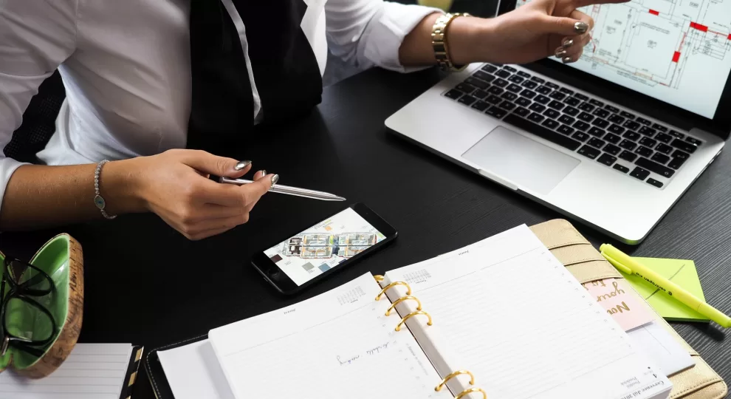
### Next: overall length of the laptop key at pixel x=543, y=132. (in meters) Round it. Tell me briefly.
The actual length of the laptop key at pixel x=543, y=132 is close to 0.08 meters.

### So how long's the laptop keyboard? (in meters) Round it. Tell me briefly.
The longest side of the laptop keyboard is approximately 0.25 meters.

